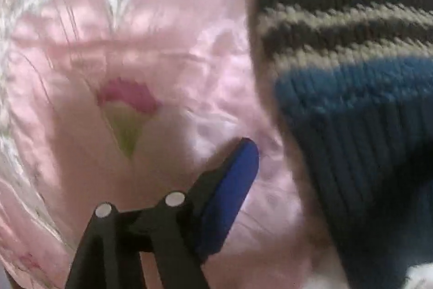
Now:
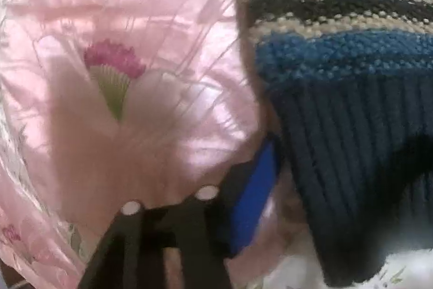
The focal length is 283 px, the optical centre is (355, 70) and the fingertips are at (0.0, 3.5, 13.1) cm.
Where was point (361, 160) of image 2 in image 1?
[383, 184]
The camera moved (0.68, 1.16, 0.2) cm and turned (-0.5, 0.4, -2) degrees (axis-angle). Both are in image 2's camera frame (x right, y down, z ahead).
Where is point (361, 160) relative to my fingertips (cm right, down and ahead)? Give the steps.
In image 1: (383, 184)
Lens distortion: too large to triangulate
Depth ≈ 11.0 cm
Right of the camera = (x - centre x) × depth / focal length = (361 - 355) × 11.0 / 283 = 0.2 cm
Down from the camera = (y - centre y) × depth / focal length = (160 - 70) × 11.0 / 283 = 3.5 cm
Offset = (right, down, depth) - fingertips = (0.2, 3.5, 11.0) - (0.0, 3.5, 13.1) = (0.2, 0.0, -2.1) cm
Is that point where the fingertips would close? yes
